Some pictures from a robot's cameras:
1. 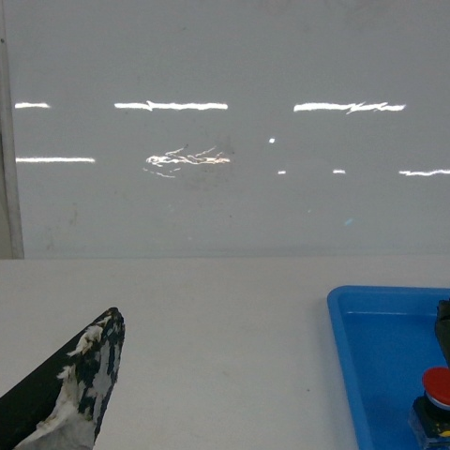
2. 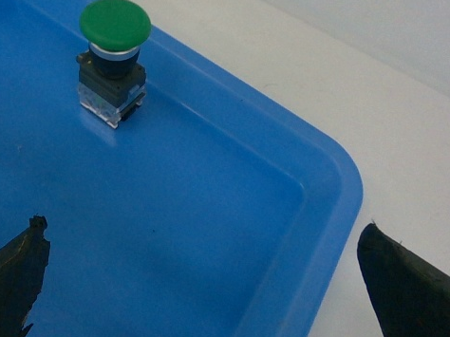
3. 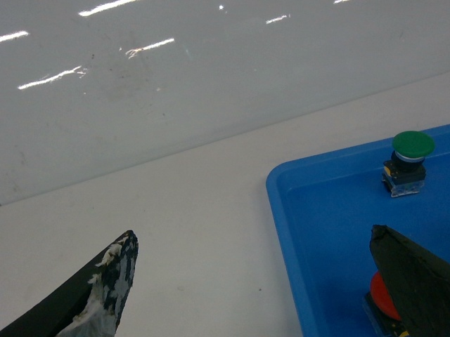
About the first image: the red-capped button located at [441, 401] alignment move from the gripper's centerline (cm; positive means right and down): (+15, +21)
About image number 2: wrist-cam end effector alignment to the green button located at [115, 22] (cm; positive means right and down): (-4, -3)
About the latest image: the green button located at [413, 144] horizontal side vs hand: right
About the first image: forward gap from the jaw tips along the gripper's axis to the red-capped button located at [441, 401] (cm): 12
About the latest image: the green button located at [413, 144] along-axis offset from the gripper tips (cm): 19
